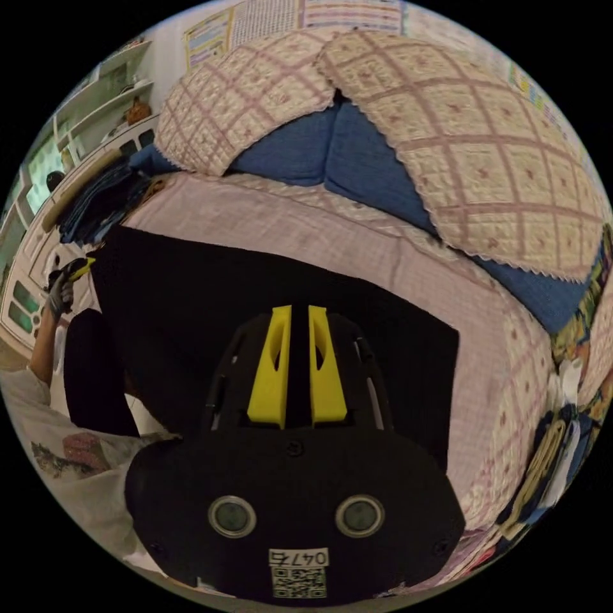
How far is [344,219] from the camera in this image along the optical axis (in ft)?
1.685

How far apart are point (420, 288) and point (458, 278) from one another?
0.170 m

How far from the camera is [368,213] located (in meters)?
0.538

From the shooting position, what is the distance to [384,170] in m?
0.402

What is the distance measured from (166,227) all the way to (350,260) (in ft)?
2.187

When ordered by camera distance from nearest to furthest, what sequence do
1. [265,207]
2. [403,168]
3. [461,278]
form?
[403,168] < [461,278] < [265,207]

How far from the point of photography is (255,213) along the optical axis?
0.519 m

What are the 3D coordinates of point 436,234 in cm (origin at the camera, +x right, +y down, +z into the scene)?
(40.3, -23.9, 45.7)

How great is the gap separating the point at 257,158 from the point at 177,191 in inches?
17.10

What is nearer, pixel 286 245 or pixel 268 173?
pixel 286 245

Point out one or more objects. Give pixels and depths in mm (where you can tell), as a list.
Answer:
- black pants (191, 287)
- sofa seat (332, 223): 502 mm

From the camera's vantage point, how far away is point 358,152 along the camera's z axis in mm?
413

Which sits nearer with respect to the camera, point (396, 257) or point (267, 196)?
point (396, 257)

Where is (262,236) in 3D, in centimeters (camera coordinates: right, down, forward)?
(-13.3, -20.8, 47.4)

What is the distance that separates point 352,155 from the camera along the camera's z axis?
43.2 cm

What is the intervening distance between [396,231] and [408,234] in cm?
4.3

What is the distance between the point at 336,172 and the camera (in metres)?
0.515

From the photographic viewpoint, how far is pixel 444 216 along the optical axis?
0.386 metres
